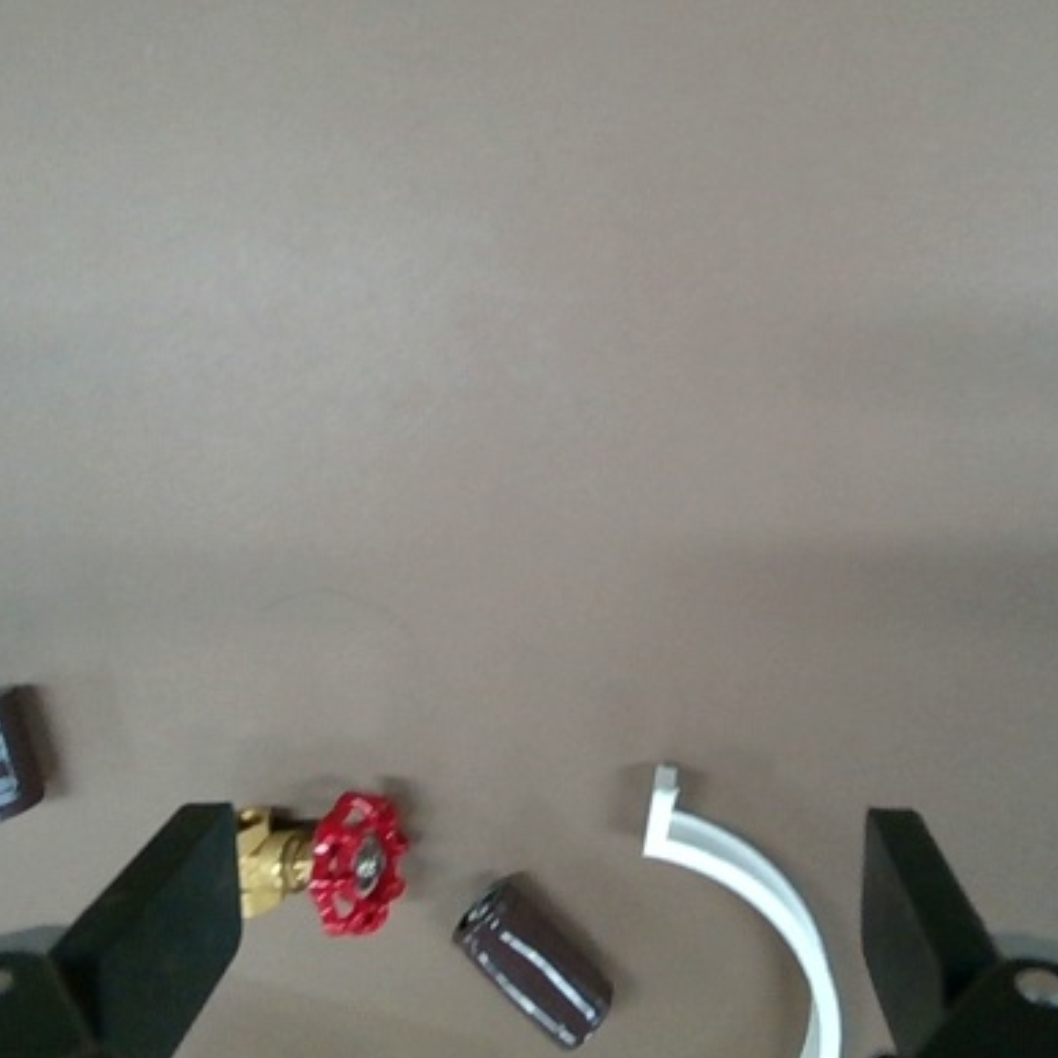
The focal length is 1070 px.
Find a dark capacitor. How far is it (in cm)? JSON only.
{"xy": [535, 960], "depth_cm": 40.3}
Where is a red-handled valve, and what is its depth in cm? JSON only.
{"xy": [341, 867], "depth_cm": 37.8}
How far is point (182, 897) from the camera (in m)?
0.132
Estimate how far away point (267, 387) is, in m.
0.402
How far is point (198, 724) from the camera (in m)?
0.421
